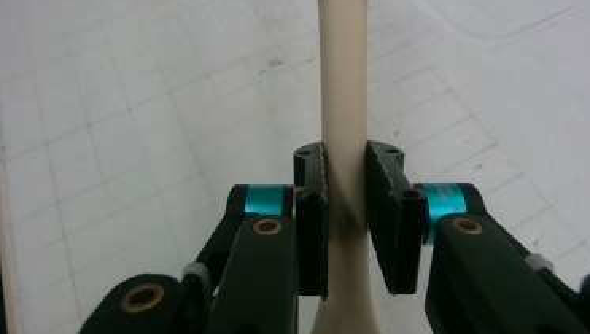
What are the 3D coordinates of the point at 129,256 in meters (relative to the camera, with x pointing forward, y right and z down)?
(0.166, -0.077, 0.042)

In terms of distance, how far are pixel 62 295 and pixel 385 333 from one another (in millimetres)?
144

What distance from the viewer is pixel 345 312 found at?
0.107 meters

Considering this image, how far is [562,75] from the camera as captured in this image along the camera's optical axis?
189 millimetres

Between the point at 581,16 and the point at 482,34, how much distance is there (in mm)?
65

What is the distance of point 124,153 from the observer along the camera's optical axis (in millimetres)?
189

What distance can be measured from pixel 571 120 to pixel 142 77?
0.244 meters

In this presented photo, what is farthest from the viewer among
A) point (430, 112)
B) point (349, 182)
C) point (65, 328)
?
point (430, 112)

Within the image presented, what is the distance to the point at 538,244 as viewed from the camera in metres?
0.152

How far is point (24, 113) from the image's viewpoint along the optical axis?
206mm

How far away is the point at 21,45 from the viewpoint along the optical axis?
0.755 ft

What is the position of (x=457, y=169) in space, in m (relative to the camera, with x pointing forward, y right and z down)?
(0.170, 0.082, 0.001)

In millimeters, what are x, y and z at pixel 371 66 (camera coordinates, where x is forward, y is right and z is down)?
(201, 45, -60)

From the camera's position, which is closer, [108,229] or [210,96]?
[108,229]

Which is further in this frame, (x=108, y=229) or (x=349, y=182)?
(x=108, y=229)

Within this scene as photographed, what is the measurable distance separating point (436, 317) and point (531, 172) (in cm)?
13.4

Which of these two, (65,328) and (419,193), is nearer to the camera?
(419,193)

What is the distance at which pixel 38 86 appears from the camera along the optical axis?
8.42 inches

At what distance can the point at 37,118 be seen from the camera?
0.670ft

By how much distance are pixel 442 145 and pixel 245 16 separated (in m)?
0.148

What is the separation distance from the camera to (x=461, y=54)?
200 mm

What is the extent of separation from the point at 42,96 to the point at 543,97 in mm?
289

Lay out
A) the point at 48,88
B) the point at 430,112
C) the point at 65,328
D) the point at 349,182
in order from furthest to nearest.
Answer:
1. the point at 48,88
2. the point at 430,112
3. the point at 65,328
4. the point at 349,182
